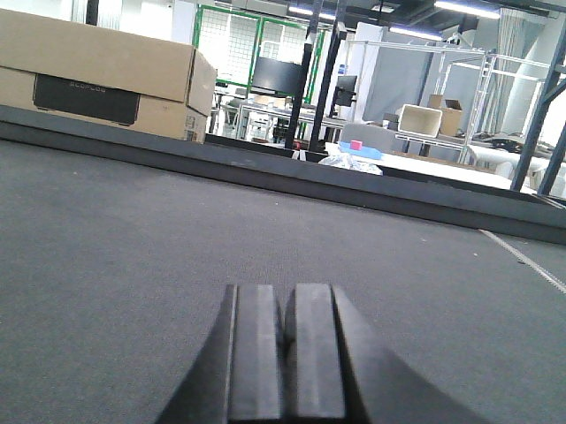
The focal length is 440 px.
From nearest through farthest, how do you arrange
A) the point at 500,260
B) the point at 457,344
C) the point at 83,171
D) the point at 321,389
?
1. the point at 321,389
2. the point at 457,344
3. the point at 500,260
4. the point at 83,171

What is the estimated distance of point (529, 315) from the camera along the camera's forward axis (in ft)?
1.992

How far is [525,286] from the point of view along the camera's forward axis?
718 mm

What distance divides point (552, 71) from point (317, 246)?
1.458 metres

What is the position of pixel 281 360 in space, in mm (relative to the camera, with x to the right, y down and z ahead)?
(0, 32, 85)

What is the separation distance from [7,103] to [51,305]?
2.708 ft

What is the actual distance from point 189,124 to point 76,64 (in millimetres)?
293

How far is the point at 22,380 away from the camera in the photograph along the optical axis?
1.075 feet

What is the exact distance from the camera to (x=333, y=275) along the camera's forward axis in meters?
0.632

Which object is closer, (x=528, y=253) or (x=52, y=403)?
(x=52, y=403)

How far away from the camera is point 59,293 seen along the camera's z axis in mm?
453

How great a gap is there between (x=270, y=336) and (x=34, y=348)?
355 millimetres

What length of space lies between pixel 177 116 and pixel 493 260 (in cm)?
77.7

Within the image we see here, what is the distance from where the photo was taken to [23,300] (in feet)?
1.406

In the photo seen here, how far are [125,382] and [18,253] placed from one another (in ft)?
0.889

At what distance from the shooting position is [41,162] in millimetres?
912

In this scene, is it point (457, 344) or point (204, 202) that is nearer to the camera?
point (457, 344)

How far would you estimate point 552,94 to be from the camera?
165.6 cm

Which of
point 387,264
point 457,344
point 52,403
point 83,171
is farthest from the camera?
point 83,171

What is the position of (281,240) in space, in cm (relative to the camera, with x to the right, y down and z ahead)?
(-0.2, 7.2, 73.6)

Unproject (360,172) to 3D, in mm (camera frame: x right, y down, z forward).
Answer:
(191, -63, 1081)

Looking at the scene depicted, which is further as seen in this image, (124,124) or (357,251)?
(124,124)

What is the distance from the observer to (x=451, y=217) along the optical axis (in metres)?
1.082
